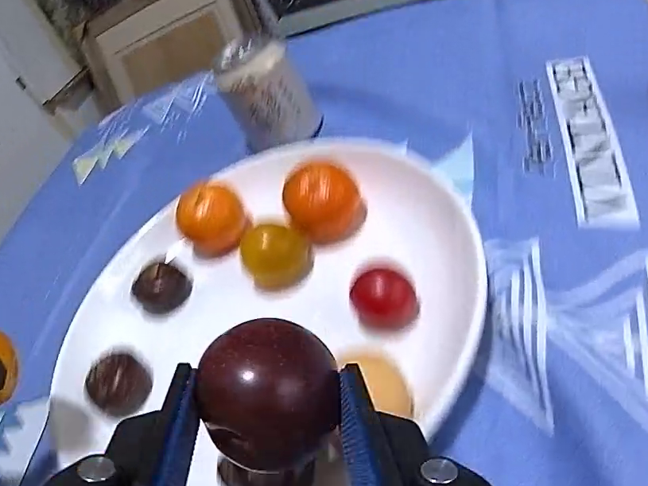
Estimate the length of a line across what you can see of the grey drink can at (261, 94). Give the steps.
True size ≈ 6.1 cm
Endpoints: (231, 110), (299, 75)
Size in the image = √((299 - 231)² + (110 - 75)²) = 76 px
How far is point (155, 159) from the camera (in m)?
0.516
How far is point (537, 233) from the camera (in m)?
0.230
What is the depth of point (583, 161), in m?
0.243
